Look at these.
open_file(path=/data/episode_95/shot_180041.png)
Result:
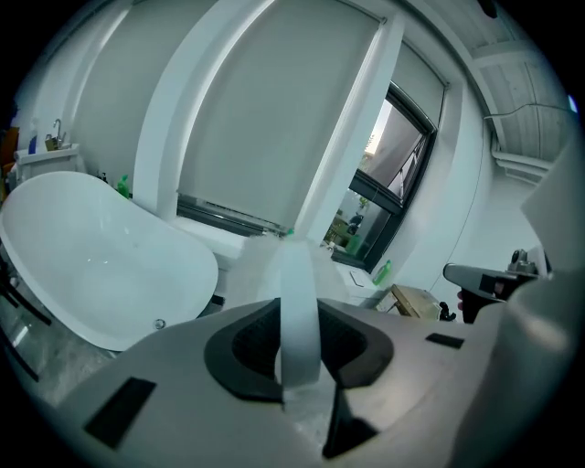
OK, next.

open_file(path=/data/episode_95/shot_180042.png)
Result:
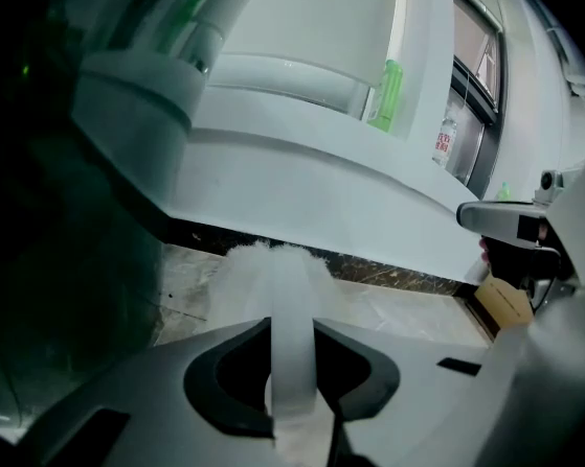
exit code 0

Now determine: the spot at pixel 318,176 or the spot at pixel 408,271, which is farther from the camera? The spot at pixel 408,271.
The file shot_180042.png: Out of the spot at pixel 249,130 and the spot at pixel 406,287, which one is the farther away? The spot at pixel 406,287.
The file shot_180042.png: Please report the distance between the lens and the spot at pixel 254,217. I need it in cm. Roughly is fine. 40 cm.
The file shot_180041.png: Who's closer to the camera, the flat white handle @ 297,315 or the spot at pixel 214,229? The flat white handle @ 297,315.
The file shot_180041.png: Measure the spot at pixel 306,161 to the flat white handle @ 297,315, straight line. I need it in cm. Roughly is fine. 77 cm.
